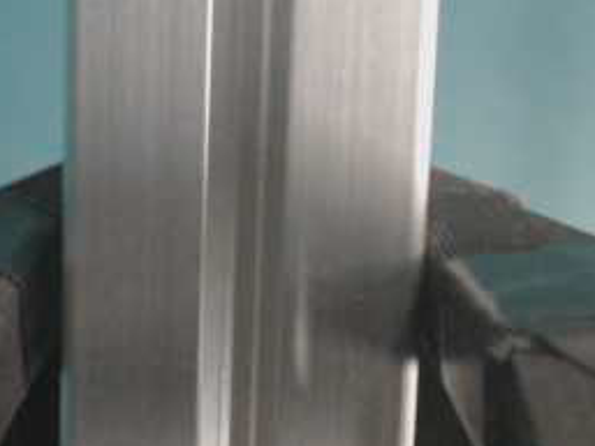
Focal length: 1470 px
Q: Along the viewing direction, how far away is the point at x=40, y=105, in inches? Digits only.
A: 16.8
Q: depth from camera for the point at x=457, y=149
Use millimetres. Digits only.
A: 438
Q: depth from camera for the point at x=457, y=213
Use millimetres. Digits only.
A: 121
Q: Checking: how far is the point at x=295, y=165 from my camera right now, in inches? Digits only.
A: 4.6
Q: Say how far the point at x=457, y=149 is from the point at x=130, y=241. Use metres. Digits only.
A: 0.327
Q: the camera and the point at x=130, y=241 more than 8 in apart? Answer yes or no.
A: No
